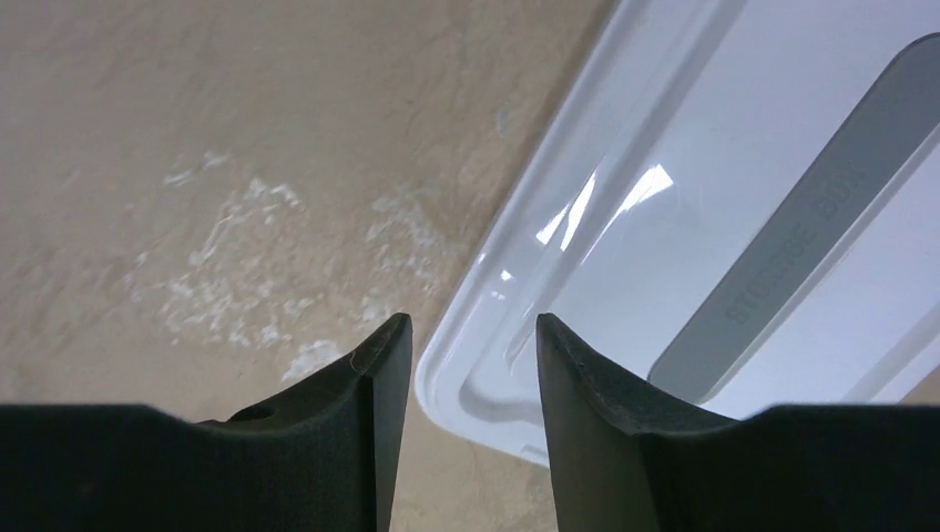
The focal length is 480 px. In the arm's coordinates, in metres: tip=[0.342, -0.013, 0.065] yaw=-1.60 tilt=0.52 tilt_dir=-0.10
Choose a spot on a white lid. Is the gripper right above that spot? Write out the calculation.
White lid: at (719, 88)
Where the gripper would land: (470, 265)
Error right in the picture ≈ 0.087 m
Error up in the picture ≈ 0.069 m
Picture right, in the arm's axes = (cos(yaw), sin(yaw)) = (cos(-1.60), sin(-1.60)) = (-0.029, -1.000)
Picture up, in the arm's axes = (-sin(yaw), cos(yaw)) = (1.000, -0.029)
Move = error right × picture right + error up × picture up = 0.087 × (-0.029, -1.000) + 0.069 × (1.000, -0.029) = (0.066, -0.089) m
New position = tip + move = (0.342, -0.013) + (0.066, -0.089) = (0.408, -0.102) m
Distance to move = √(0.066² + (-0.089)²) = 0.111 m
Lined up (within 0.02 m)? 0.111 ≥ 0.02, so no
